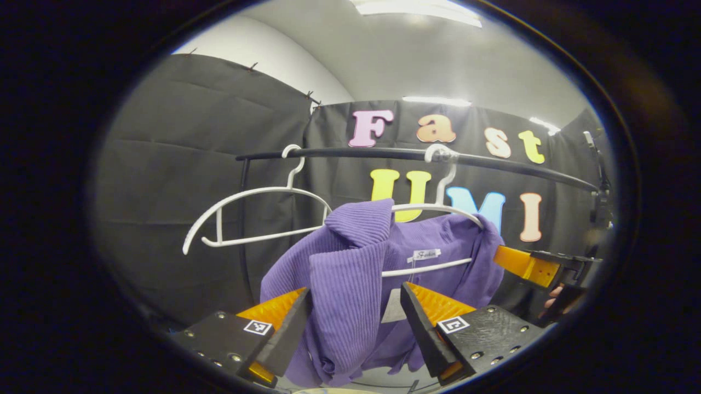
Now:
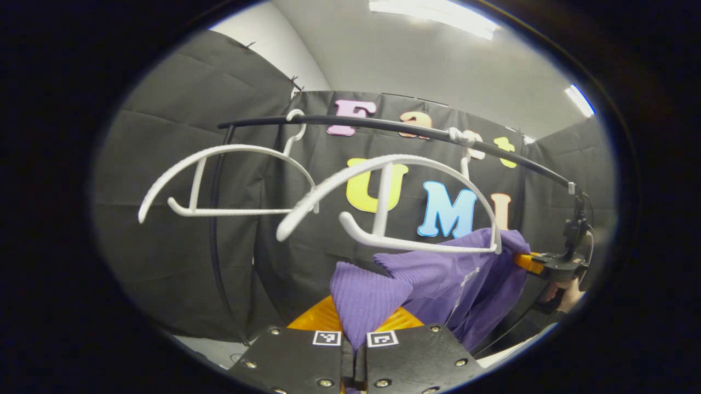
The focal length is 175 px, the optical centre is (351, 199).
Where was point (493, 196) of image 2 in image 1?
[522, 196]
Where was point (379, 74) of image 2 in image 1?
[395, 77]
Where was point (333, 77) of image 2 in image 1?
[351, 86]
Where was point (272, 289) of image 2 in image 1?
hidden
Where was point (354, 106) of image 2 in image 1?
[372, 117]
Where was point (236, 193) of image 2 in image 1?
[268, 210]
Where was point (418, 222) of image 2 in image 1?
hidden
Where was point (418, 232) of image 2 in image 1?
hidden
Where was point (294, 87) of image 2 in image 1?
[312, 102]
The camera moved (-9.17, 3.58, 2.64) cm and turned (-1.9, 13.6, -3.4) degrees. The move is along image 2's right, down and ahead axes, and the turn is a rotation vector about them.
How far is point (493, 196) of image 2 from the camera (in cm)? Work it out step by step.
In image 1: (522, 196)
Lens distortion: too large to triangulate
Estimated depth ≈ 83.1 cm
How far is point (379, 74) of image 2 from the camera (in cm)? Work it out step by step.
In image 1: (395, 77)
Lens distortion: too large to triangulate
Estimated depth ≈ 169.2 cm
